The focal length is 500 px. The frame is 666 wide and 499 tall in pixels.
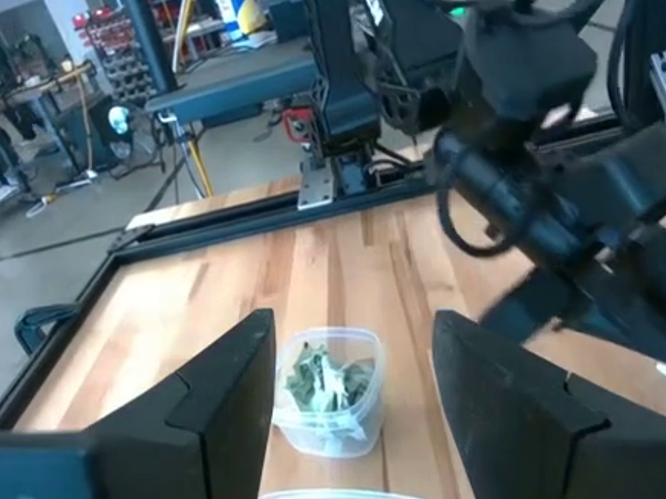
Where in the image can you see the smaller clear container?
[331,389]

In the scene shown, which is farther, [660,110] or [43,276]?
[43,276]

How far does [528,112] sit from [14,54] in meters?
4.518

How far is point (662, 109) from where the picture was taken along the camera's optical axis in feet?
1.898

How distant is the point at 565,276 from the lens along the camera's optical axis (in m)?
0.293

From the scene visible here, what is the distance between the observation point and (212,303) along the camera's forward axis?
564 millimetres

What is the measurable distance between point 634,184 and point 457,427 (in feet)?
0.747

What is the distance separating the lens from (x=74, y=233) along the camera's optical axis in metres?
3.206

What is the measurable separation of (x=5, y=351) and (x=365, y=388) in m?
2.458

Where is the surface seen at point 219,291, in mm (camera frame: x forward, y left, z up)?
(578, 134, -49)

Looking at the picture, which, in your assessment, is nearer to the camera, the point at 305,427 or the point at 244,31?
the point at 305,427

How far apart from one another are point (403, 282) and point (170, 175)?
333.8cm

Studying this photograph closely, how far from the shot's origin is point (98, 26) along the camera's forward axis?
3409 mm

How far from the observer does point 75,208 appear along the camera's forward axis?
141.62 inches

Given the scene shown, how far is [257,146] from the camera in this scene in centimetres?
339.6

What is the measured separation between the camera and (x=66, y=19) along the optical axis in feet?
12.303

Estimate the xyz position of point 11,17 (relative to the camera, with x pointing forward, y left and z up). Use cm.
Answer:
(372.3, 252.4, 182.1)

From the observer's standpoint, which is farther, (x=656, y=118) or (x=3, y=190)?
(x=3, y=190)
